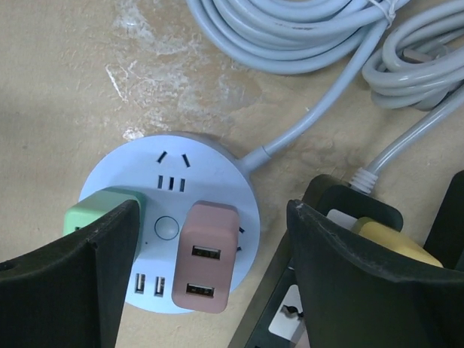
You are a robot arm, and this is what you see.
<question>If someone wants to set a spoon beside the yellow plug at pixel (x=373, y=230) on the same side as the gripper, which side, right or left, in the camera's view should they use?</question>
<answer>Left</answer>
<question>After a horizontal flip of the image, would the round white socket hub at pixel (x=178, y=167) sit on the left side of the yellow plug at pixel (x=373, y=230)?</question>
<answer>No</answer>
